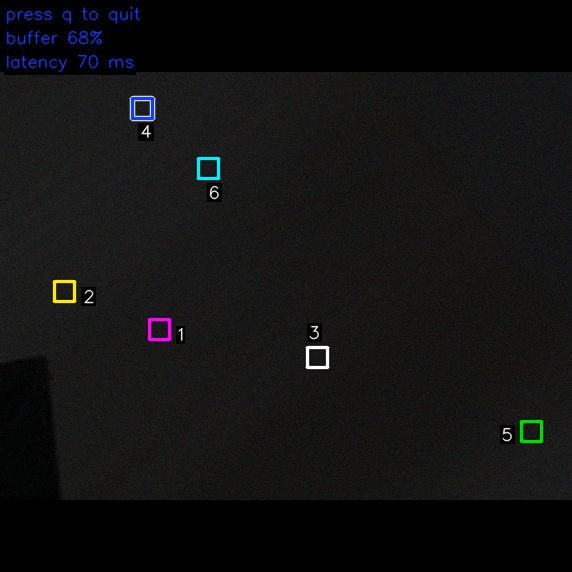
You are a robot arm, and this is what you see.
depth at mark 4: 9.6 inches.
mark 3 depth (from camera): 8.9 inches.
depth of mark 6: 9.4 inches.
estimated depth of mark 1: 9.1 inches.
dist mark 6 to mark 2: 2.3 inches.
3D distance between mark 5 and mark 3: 2.6 inches.
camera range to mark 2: 9.2 inches.
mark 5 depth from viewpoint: 8.5 inches.
